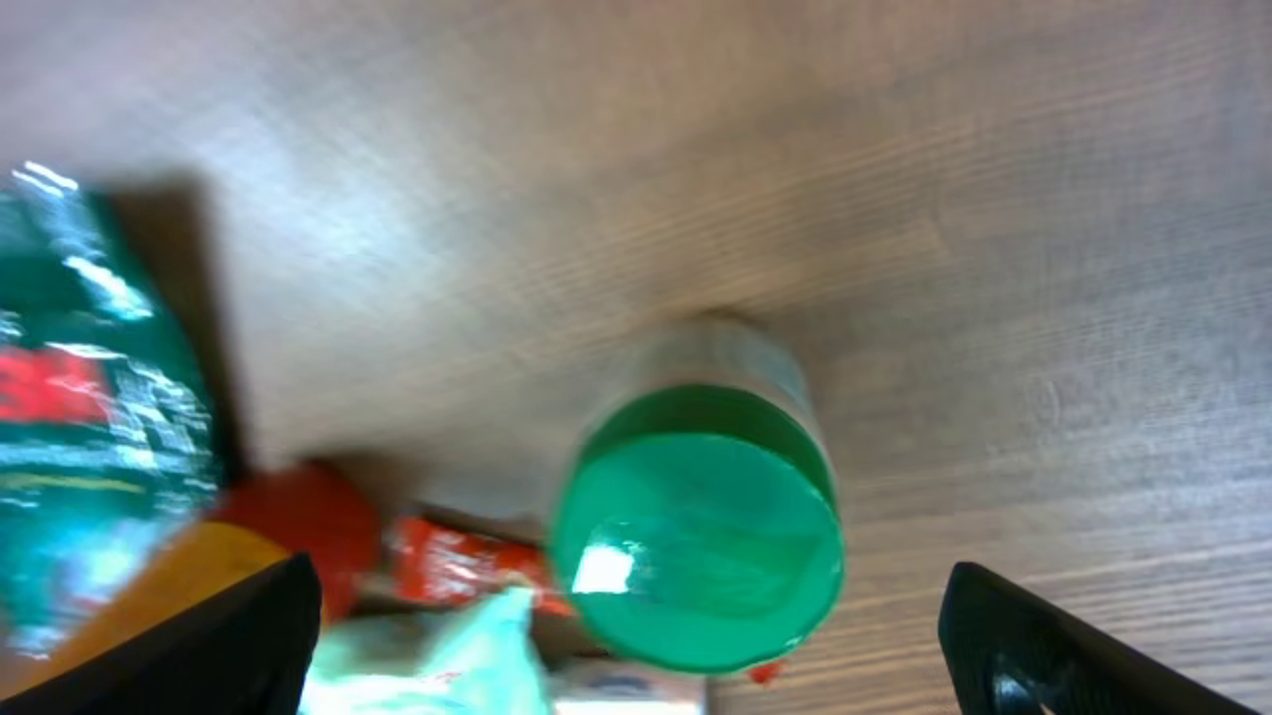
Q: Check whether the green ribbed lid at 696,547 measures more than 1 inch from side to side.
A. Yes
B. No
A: A. Yes
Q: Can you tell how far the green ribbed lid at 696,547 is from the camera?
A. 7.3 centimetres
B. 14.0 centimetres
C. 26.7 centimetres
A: B. 14.0 centimetres
